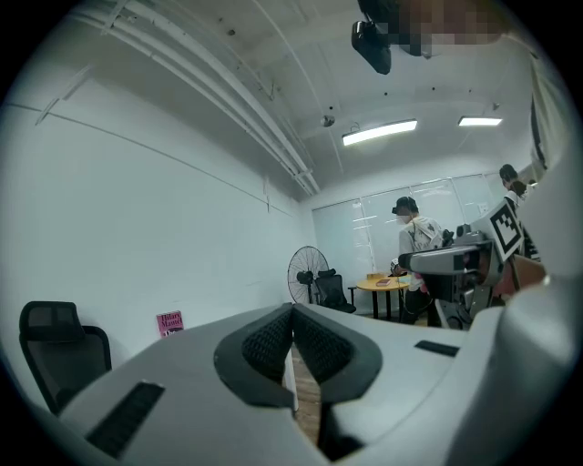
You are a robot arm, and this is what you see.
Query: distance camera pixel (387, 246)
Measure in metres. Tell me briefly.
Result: Its depth is about 2.34 meters.
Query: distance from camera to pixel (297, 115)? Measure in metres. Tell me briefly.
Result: Roughly 2.10 meters from the viewpoint.
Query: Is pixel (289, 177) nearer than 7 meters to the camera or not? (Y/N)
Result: Y
